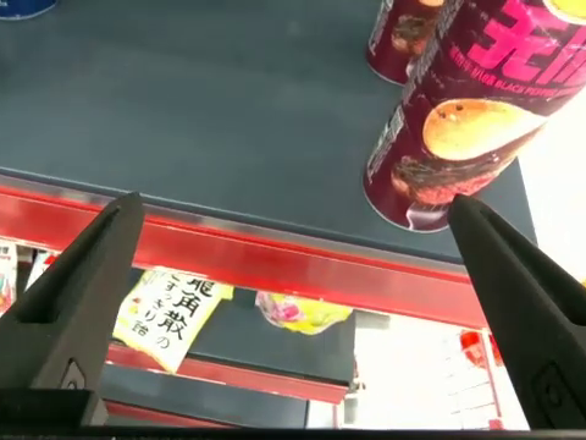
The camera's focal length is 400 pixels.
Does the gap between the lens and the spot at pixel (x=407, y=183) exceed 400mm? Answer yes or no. no
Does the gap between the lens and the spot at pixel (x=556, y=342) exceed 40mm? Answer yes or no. yes
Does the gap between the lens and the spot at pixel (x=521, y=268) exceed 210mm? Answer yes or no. no
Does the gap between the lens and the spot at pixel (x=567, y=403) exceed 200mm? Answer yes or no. no
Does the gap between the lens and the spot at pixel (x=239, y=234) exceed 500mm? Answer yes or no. no
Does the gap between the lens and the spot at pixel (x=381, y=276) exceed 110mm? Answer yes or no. yes
